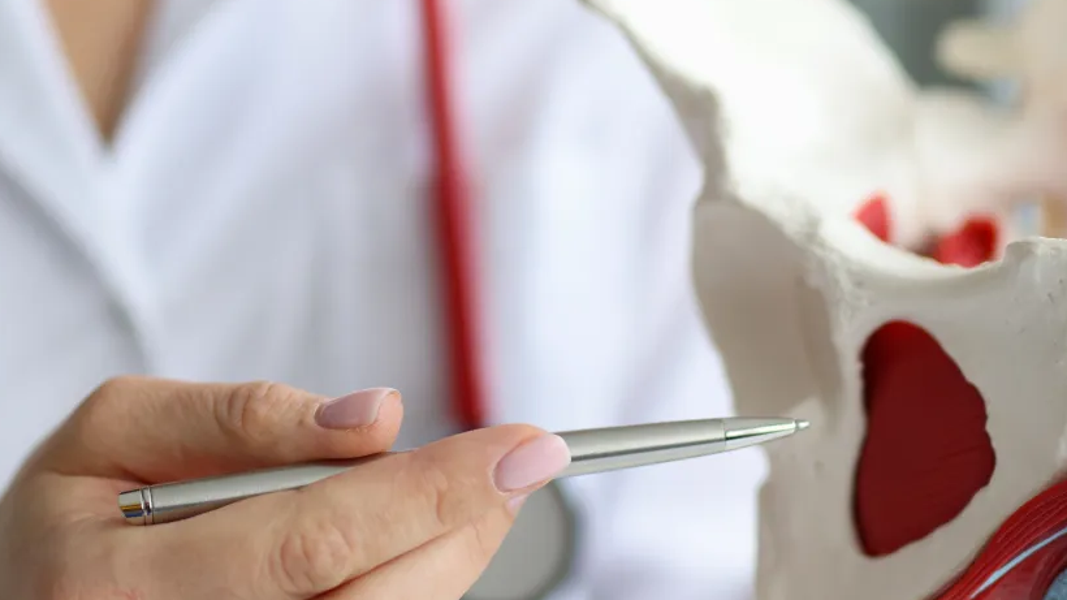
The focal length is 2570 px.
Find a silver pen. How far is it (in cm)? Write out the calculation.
Position in the image: (575, 441)
Opposite edges: (120, 504), (800, 423)
Size in the image = sqrt((800 - 120)^2 + (504 - 423)^2) = 685 px
Physical size ≈ 13.8 cm
Distance = focal length * physical size / size in the image = 2570 * 13.8 / 685 = 51.8 cm
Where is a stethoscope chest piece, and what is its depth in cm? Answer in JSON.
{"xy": [527, 557], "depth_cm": 69.5}
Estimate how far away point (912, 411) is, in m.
0.534
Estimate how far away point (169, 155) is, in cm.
71.9
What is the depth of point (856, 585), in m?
0.536
